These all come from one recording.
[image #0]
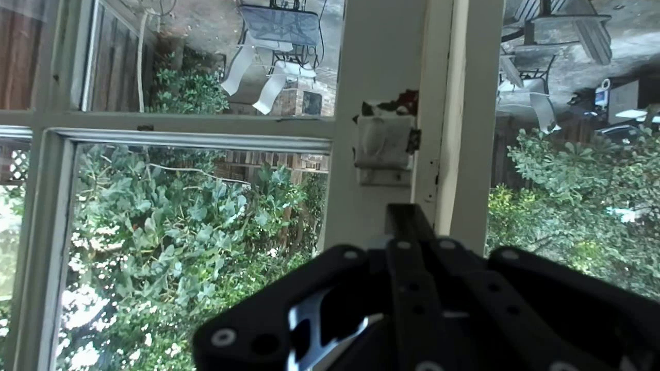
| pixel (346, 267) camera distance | 0.113 m. |
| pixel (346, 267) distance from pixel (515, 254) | 0.053 m. |
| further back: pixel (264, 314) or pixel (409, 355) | Pixel (264, 314). |
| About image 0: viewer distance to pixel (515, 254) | 0.118 m. |
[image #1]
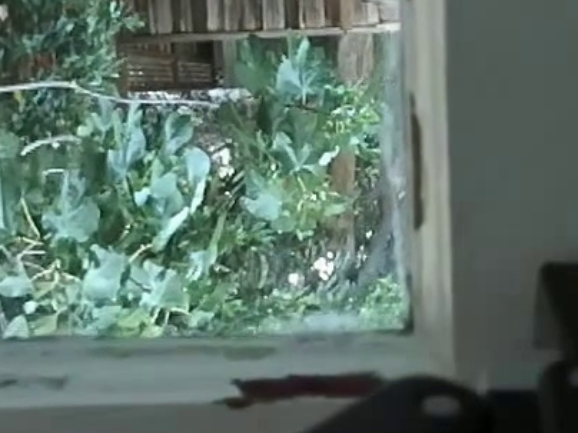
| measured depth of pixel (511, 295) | 0.165 m. |
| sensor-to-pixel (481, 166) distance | 0.163 m. |
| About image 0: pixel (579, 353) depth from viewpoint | 0.073 m. |
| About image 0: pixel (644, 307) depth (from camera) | 0.096 m. |
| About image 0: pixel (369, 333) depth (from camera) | 0.090 m. |
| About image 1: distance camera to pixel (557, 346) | 0.144 m. |
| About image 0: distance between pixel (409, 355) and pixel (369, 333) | 0.019 m. |
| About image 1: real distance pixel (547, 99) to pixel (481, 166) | 0.015 m. |
